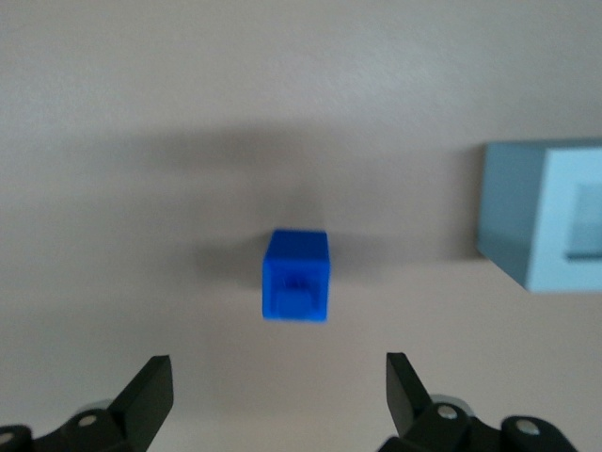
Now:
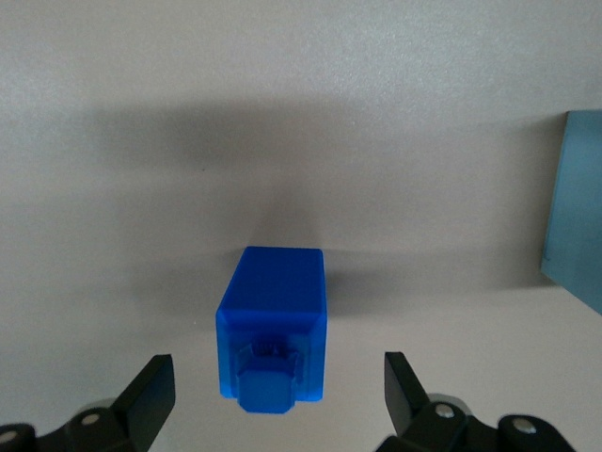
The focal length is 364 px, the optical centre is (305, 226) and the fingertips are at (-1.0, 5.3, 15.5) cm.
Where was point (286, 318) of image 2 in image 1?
[306, 265]
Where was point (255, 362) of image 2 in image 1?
[287, 288]
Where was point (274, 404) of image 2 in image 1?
[298, 314]
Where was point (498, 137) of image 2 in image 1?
[442, 157]
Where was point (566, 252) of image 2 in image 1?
[492, 238]
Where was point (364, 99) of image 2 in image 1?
[353, 128]
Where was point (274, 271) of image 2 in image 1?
[295, 242]
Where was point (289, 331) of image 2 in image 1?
[307, 274]
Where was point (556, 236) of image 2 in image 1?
[484, 227]
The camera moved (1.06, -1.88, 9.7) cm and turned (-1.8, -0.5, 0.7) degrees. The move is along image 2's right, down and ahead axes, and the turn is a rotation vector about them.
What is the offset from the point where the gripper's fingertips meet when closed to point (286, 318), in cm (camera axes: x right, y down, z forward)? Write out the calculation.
In image 1: (306, 265)
Lens distortion: small
Corrected for the turn = (306, 265) rotated by (1.8, 0.5, -0.7) degrees = (310, 253)
Parallax in y = 253 − 318 = -65 px
Pixels from centre = 253 − 226 = 27 px
Depth = (focal length × move down − pixels from centre × move ahead) ÷ parallax = (364 × (-1.88) − 27 × 9.7) ÷ (-65) = (-684.32 − 261.9) ÷ (-65) = -946.22 ÷ (-65) = 14.6 cm
Right of the camera = (x − centre x) × depth ÷ focal length = (286 − 305) × 14.6 ÷ 364 = -0.8 cm
Down from the camera = (y − centre y) × depth ÷ focal length = (318 − 226) × 14.6 ÷ 364 = 3.7 cm
From the fingertips = (right, down, depth) − fingertips = (-0.8, 3.7, 14.6) − (-1.0, 5.3, 15.5) = (0.2, -1.6, -0.9) cm
If I closed now, would that point be between the fingertips? maybe
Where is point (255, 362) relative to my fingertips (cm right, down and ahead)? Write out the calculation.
In image 1: (287, 288)
Lens distortion: small
Corrected for the turn = (287, 288) rotated by (1.8, 0.5, -0.7) degrees = (291, 276)
Parallax in y = 276 − 362 = -86 px
Pixels from centre = 276 − 226 = 50 px
Depth = (focal length × move down − pixels from centre × move ahead) ÷ parallax = (364 × (-1.88) − 50 × 9.7) ÷ (-86) = (-684.32 − 485) ÷ (-86) = -1169.32 ÷ (-86) = 13.6 cm
Right of the camera = (x − centre x) × depth ÷ focal length = (255 − 305) × 13.6 ÷ 364 = -1.9 cm
Down from the camera = (y − centre y) × depth ÷ focal length = (362 − 226) × 13.6 ÷ 364 = 5.1 cm
From the fingertips = (right, down, depth) − fingertips = (-1.9, 5.1, 13.6) − (-1.0, 5.3, 15.5) = (-0.9, -0.2, -1.9) cm
If I closed now, would that point be between the fingertips? yes
